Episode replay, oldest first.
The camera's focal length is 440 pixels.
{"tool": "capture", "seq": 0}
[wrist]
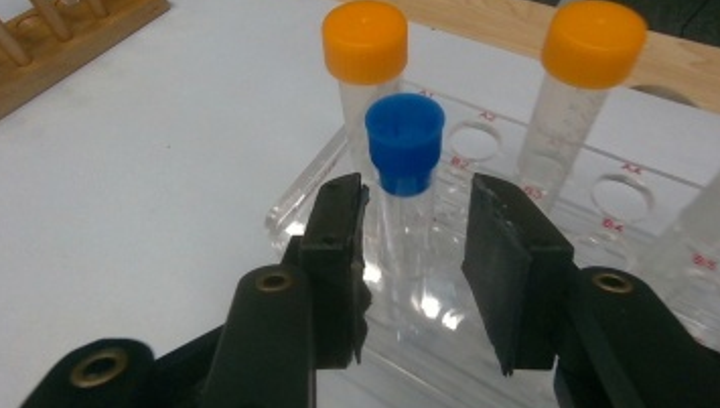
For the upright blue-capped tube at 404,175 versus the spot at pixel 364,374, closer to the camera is the upright blue-capped tube at 404,175.
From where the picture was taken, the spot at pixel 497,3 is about 13.6 inches away.
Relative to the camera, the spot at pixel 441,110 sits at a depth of 3.5 inches.
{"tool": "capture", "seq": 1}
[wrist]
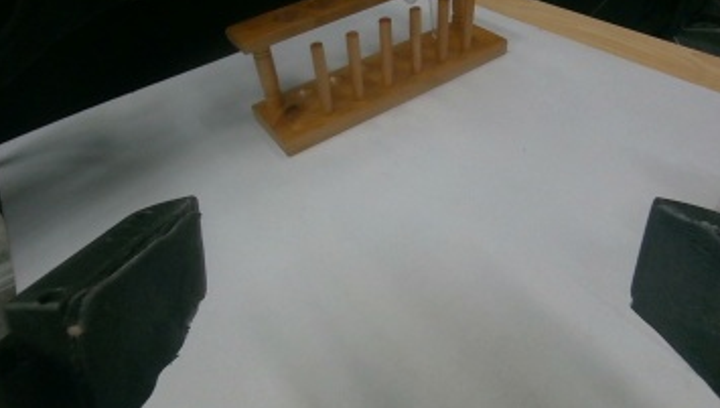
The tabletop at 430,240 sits 10.8 inches from the camera.
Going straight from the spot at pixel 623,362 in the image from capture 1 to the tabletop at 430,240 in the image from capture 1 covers 4.6 inches.
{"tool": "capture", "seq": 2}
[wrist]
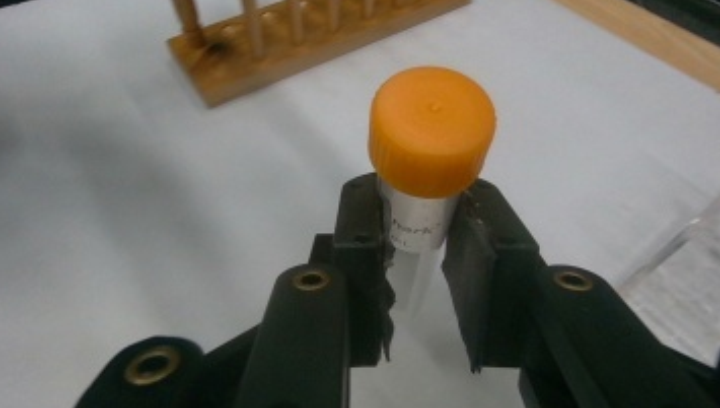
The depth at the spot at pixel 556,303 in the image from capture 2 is 2.6 inches.
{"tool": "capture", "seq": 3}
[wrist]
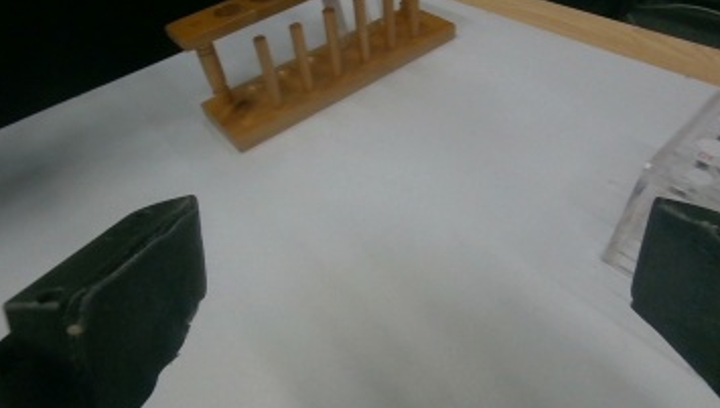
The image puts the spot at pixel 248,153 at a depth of 13.6 inches.
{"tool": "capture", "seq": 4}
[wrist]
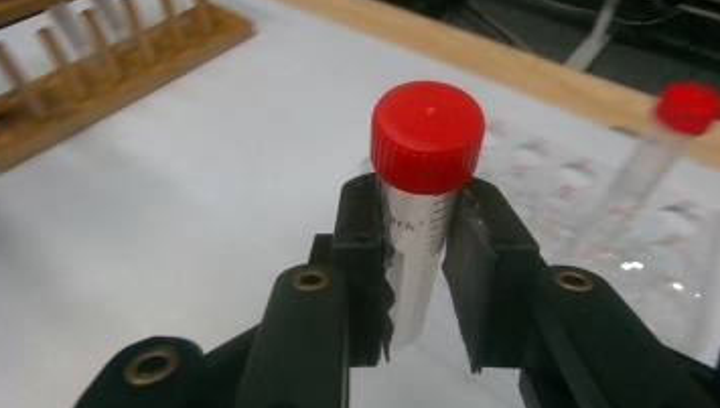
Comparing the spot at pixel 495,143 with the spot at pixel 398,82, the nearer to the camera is the spot at pixel 495,143.
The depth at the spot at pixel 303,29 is 17.1 inches.
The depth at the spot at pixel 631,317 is 2.4 inches.
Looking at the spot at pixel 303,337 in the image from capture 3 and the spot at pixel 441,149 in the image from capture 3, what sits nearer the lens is the spot at pixel 303,337 in the image from capture 3.
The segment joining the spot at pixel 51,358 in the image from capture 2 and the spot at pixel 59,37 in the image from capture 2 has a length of 10.0 inches.
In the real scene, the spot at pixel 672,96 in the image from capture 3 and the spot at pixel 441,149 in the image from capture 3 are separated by 7.4 inches, point to point.
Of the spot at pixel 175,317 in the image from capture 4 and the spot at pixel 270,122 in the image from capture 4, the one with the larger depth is the spot at pixel 270,122 in the image from capture 4.
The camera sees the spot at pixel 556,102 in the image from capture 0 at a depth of 4.3 inches.
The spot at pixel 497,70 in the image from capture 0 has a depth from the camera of 10.6 inches.
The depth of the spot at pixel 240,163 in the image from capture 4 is 12.5 inches.
